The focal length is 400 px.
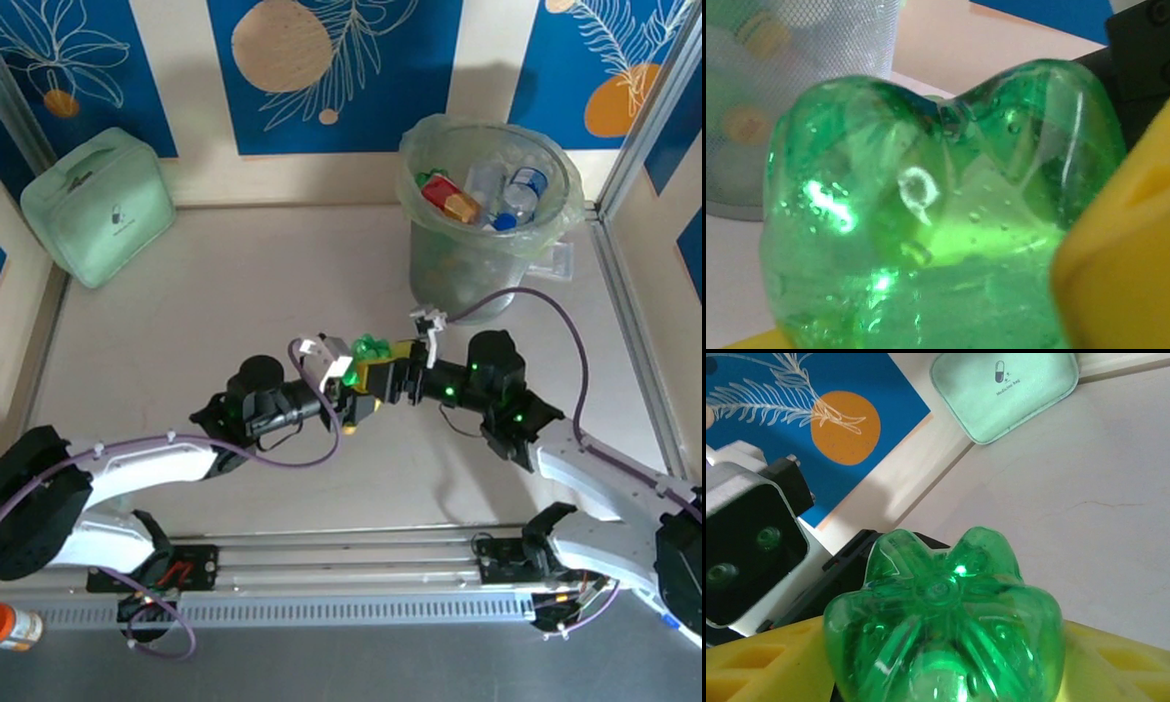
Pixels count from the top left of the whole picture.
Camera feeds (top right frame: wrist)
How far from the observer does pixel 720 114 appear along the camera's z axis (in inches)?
12.08

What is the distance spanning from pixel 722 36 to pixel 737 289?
0.593 feet

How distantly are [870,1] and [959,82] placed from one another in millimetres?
437

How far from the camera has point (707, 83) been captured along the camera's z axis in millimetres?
292

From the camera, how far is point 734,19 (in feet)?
0.874

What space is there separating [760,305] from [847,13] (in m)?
0.221

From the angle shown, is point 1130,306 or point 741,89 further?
point 741,89

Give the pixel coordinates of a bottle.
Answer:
[849,171]

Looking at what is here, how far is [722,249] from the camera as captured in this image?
0.344 m

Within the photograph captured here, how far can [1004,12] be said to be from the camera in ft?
2.063

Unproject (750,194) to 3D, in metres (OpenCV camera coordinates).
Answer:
(-0.157, 0.017, 0.353)

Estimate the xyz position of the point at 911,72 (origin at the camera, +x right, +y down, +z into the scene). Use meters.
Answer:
(-0.049, -0.193, 0.775)

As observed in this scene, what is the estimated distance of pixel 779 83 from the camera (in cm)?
30.0

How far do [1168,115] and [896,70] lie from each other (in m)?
0.778

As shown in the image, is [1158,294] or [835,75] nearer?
[1158,294]

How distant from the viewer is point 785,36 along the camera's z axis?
0.922 feet

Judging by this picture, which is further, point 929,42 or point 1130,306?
point 929,42

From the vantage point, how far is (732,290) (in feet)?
1.025
